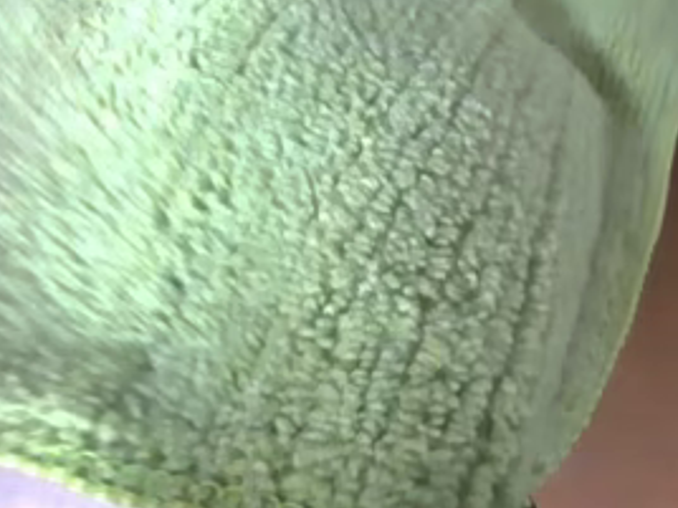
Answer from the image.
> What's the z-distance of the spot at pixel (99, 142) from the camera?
It's about 21.0 cm away.
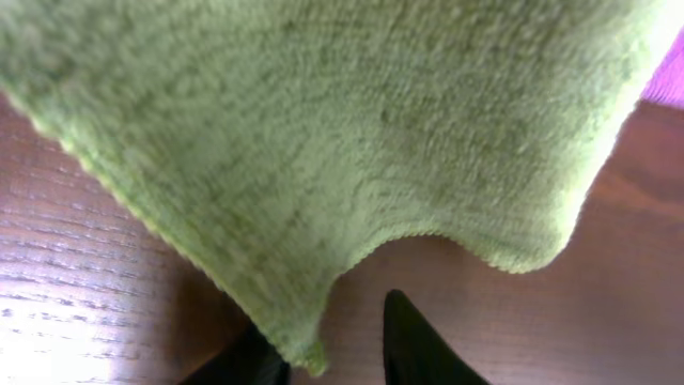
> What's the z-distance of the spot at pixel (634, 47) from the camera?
It's about 6.7 cm away.
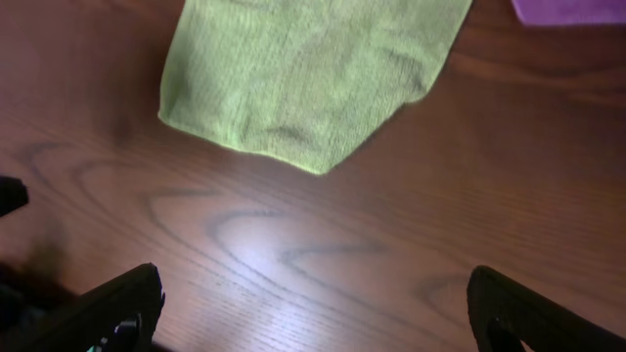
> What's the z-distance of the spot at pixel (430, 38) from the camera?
It's about 30.4 cm away.
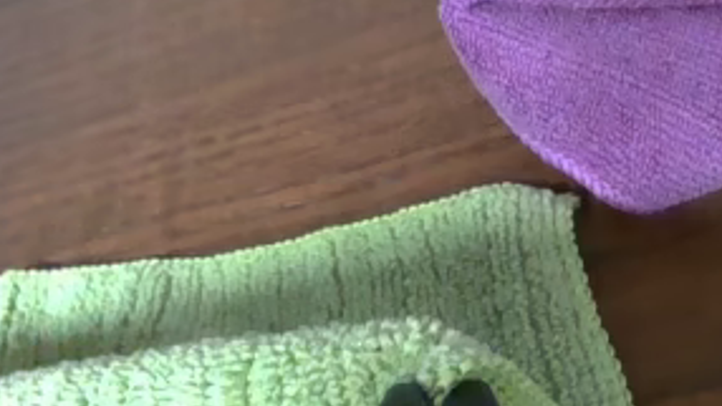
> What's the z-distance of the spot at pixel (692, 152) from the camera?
It's about 15.5 cm away.
